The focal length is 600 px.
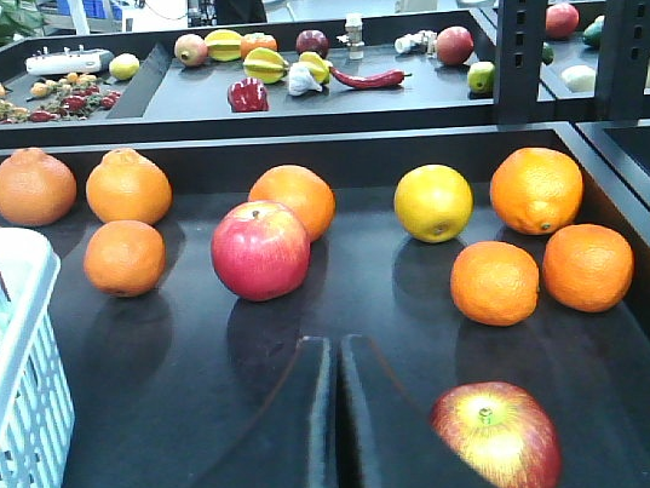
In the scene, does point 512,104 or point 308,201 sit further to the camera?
point 512,104

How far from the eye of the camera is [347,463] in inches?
3.72

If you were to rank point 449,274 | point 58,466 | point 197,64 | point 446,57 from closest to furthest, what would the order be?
1. point 58,466
2. point 449,274
3. point 446,57
4. point 197,64

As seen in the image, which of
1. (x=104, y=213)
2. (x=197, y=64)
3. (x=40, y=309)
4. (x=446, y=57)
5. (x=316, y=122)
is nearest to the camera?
(x=40, y=309)

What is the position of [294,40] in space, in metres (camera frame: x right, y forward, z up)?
(-0.075, 1.516, 0.505)

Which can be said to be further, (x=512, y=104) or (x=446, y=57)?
(x=446, y=57)

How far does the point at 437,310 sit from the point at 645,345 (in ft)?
0.560

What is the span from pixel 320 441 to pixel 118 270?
1.756ft

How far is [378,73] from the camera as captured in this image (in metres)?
1.306

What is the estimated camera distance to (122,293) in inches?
23.70

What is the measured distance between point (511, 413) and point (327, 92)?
96.1cm

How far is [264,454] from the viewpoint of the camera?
7.9 centimetres

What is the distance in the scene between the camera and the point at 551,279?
532 millimetres

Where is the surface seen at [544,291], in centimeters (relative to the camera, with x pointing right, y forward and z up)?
(20.5, 57.5, -4.5)

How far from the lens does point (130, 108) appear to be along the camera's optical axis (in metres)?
1.139

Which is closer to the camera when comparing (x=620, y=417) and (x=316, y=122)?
(x=620, y=417)

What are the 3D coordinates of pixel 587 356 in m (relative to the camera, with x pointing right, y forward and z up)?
(0.212, 0.496, -0.091)

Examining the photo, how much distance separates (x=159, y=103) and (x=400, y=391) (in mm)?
1231

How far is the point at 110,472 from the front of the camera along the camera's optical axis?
1.427 ft

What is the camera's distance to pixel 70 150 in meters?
0.826

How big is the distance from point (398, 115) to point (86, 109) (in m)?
0.663

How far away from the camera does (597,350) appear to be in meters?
0.502

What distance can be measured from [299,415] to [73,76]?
147.6 cm
